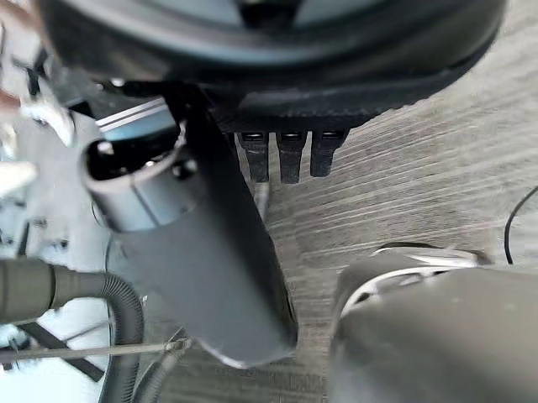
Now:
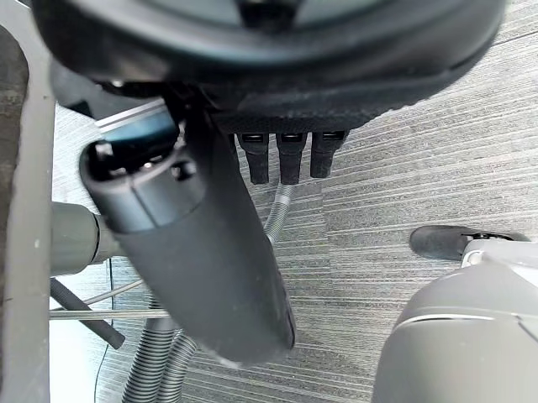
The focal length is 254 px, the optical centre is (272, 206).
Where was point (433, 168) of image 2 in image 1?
[390, 187]
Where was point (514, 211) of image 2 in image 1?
[471, 224]
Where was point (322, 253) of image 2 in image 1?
[298, 276]
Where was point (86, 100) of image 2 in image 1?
on the gripper
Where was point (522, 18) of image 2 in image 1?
hidden
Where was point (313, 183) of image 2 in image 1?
[285, 209]
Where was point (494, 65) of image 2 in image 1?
hidden
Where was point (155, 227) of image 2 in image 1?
on the gripper
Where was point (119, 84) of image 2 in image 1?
on the gripper
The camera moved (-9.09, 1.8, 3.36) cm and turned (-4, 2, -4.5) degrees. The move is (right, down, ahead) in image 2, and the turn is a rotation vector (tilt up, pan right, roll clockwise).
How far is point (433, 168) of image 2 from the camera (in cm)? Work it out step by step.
Match in image 1: (390, 187)
Lens distortion: small
Corrected for the turn = (390, 187) rotated by (4, -2, 4.5) degrees = (382, 178)
Disparity in x = 382 − 433 = -51 px
Pixels from centre = 382 − 272 = 110 px
Depth = (focal length × move right − pixels from centre × move ahead) / disparity = (254 × (-9.09) − 110 × 3.36) / (-51) = (-2308.86 − 369.6) / (-51) = -2678.46 / (-51) = 52.5 cm
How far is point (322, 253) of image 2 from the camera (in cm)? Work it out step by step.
Match in image 1: (298, 276)
Lens distortion: small
Corrected for the turn = (298, 276) rotated by (4, -2, 4.5) degrees = (284, 259)
Disparity in x = 284 − 322 = -38 px
Pixels from centre = 284 − 272 = 12 px
Depth = (focal length × move right − pixels from centre × move ahead) / disparity = (254 × (-9.09) − 12 × 3.36) / (-38) = (-2308.86 − 40.32) / (-38) = -2349.18 / (-38) = 61.8 cm
